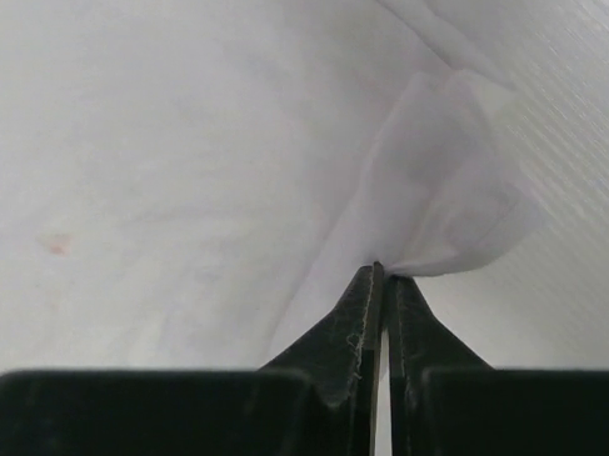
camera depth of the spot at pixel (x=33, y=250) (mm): 258
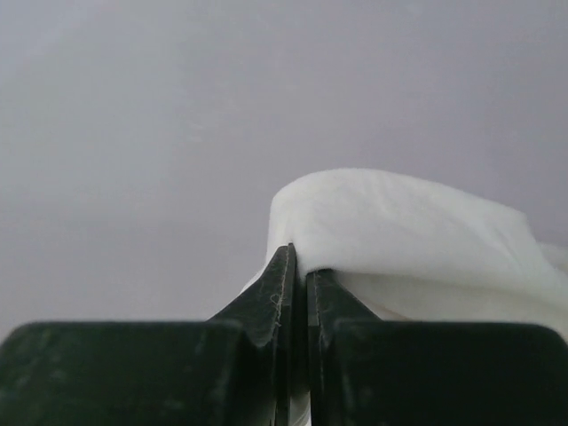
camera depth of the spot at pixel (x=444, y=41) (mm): 280
